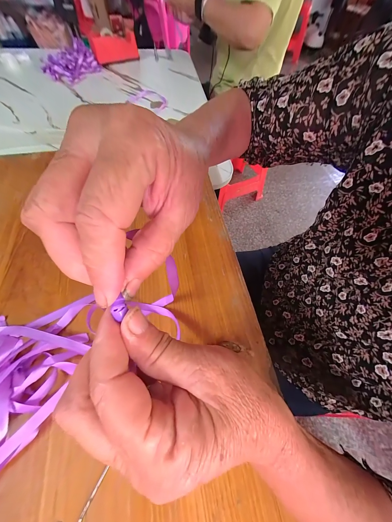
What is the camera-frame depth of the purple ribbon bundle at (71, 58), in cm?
66.1
